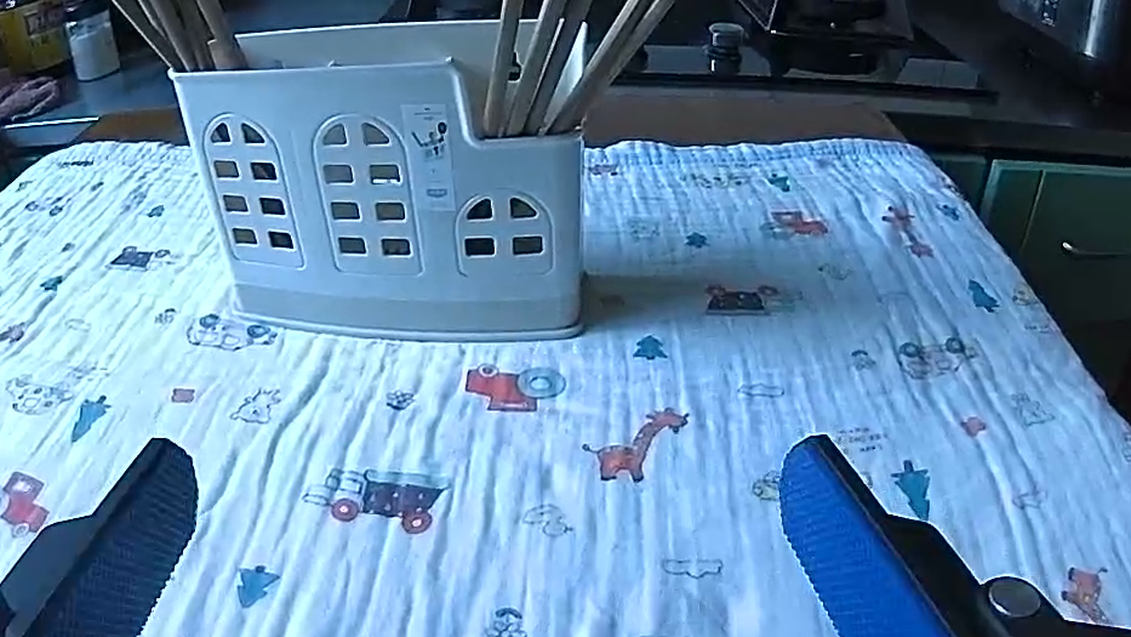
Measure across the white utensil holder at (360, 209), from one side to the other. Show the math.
Real size ≈ 15.9 cm
Edge pixels: (375, 25), (381, 335)
Size in the image = sqrt((381 - 375)^2 + (335 - 25)^2) = 310 px
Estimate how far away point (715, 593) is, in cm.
23.6
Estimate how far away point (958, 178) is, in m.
0.680
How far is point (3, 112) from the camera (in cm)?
78.5
